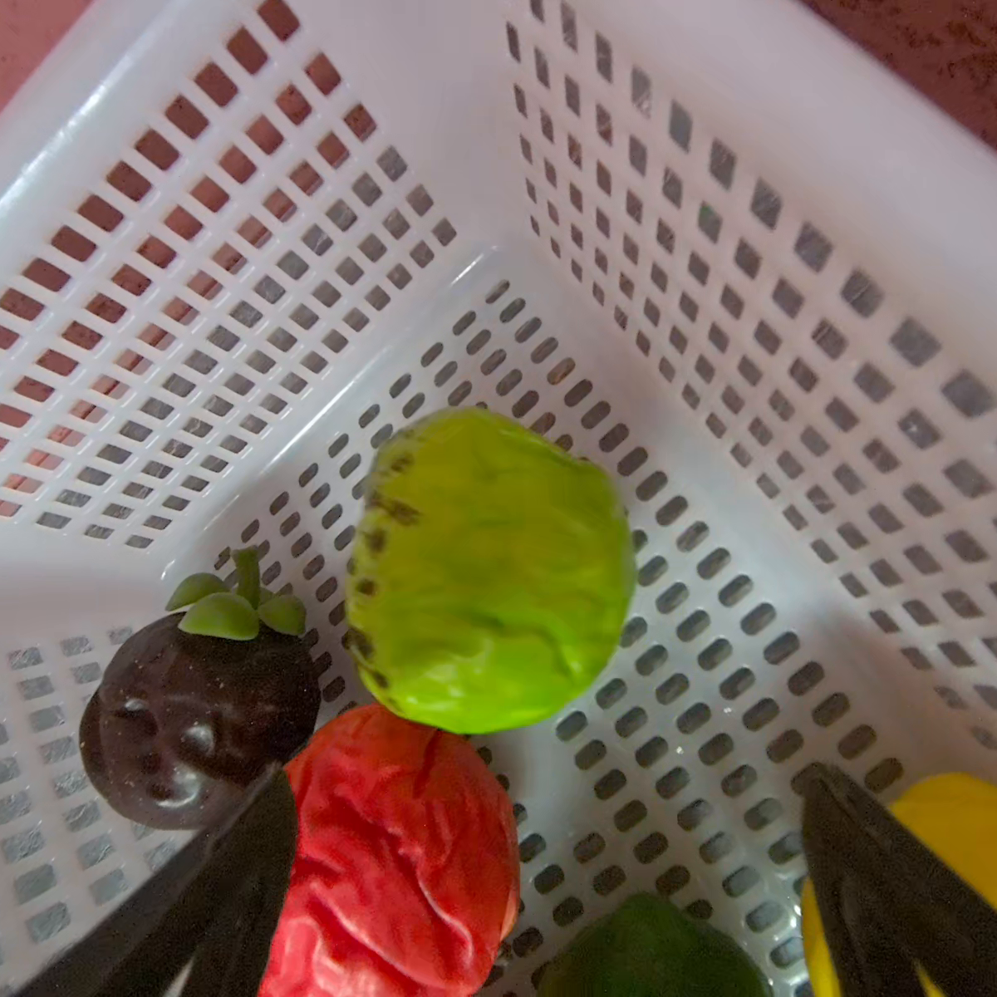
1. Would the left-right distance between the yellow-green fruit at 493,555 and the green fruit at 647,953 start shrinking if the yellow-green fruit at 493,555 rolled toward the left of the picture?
no
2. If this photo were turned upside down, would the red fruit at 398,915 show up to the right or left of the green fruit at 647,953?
right
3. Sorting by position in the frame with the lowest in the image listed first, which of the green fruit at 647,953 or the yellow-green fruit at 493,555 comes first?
the green fruit
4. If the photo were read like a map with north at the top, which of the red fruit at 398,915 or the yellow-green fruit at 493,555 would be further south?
the red fruit
